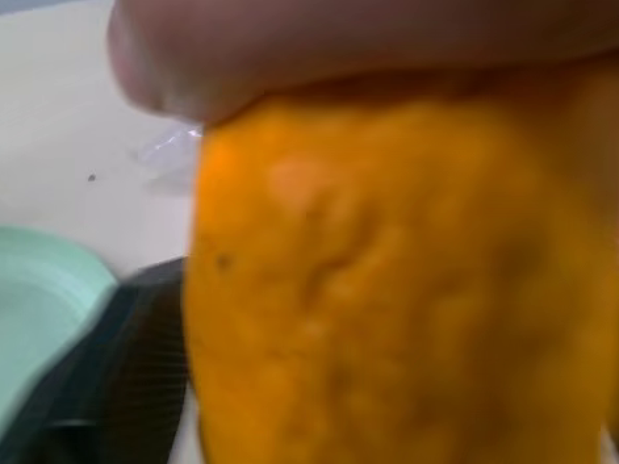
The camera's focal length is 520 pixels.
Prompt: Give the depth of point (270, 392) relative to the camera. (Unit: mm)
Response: 58 mm

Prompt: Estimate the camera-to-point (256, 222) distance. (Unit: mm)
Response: 57 mm

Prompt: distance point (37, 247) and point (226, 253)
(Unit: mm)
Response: 294 mm

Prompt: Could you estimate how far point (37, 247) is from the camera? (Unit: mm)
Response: 309 mm

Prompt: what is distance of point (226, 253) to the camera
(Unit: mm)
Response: 59 mm

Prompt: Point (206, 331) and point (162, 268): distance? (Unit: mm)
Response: 22 mm

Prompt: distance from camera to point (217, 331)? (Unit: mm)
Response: 61 mm

